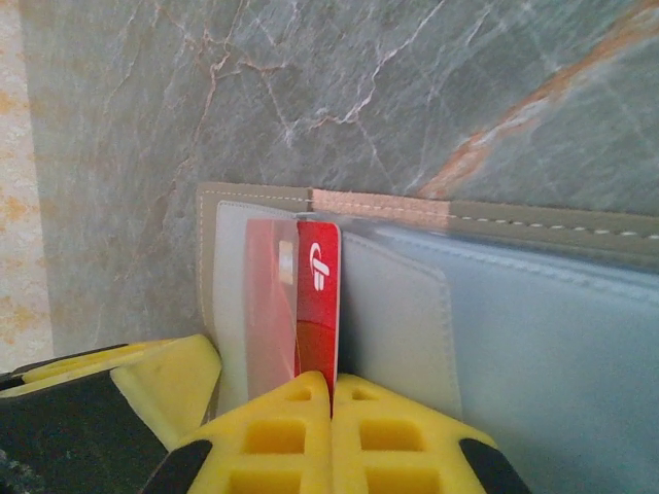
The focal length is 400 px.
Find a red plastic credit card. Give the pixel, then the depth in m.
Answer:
(320,298), 0.093 m

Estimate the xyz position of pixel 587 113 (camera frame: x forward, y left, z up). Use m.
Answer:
(0.063, -0.040, 0.020)

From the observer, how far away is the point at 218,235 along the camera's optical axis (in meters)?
0.151

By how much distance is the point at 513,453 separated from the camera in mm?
69

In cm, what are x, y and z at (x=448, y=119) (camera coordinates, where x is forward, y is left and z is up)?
(8.0, -2.3, 2.5)

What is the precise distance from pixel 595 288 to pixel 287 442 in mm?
57

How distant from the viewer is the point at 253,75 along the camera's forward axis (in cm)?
12.9

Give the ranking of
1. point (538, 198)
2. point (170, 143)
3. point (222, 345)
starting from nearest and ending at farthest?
point (538, 198)
point (222, 345)
point (170, 143)

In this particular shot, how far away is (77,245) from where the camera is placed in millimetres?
334

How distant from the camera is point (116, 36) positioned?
0.227 meters

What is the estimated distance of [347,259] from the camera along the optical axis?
94 millimetres

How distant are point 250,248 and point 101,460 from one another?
7.2 centimetres

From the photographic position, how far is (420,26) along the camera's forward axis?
0.083 m

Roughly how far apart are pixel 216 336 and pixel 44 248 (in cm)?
42.5

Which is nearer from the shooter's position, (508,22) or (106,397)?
(508,22)

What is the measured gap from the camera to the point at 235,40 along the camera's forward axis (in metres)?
0.136

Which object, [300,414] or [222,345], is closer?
[300,414]

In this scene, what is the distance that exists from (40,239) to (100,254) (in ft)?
1.073
